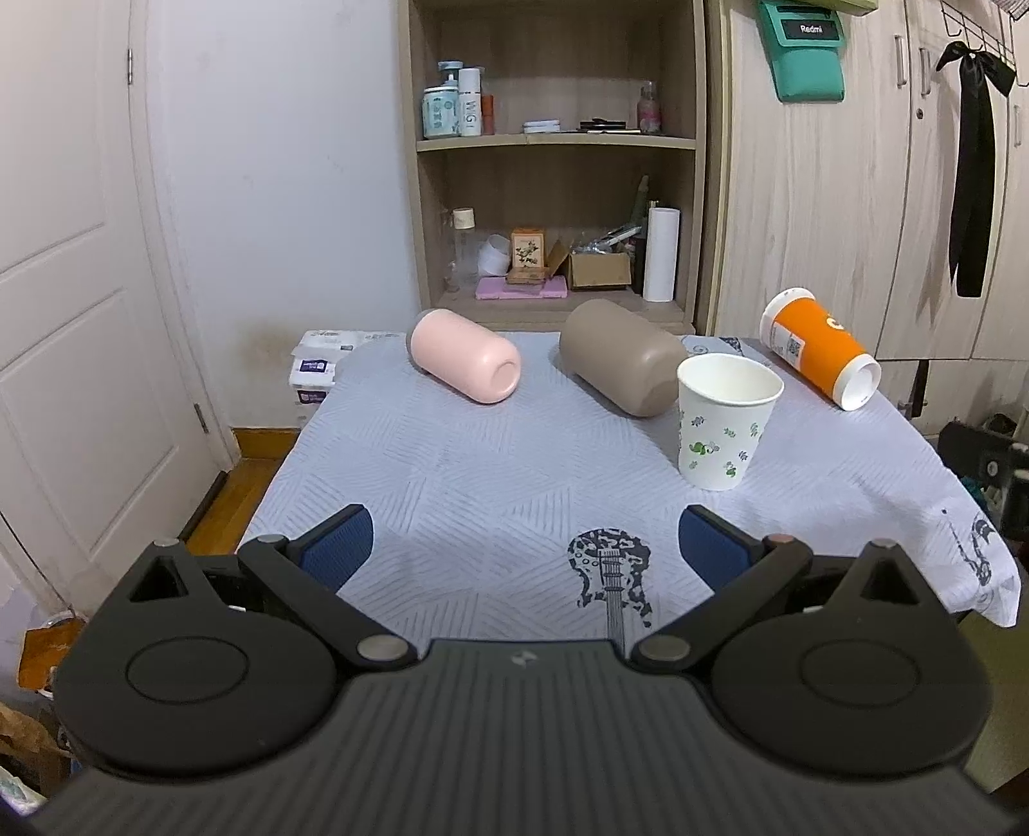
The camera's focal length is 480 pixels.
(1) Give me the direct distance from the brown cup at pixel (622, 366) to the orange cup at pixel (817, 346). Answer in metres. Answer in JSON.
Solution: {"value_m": 0.222}
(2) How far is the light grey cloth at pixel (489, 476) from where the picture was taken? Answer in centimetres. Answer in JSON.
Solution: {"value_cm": 34.5}
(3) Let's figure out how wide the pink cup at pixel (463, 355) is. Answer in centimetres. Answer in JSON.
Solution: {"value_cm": 6.2}
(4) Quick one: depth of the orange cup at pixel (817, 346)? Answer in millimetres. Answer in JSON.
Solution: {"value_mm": 416}
